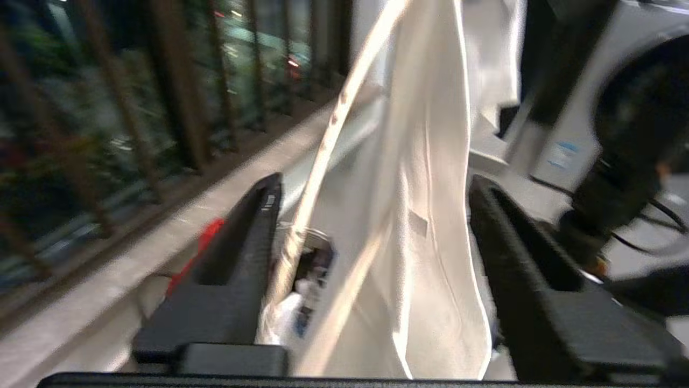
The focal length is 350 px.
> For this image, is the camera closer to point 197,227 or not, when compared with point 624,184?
no
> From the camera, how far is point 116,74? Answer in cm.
65.3 cm
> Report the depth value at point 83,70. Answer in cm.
63.8 cm
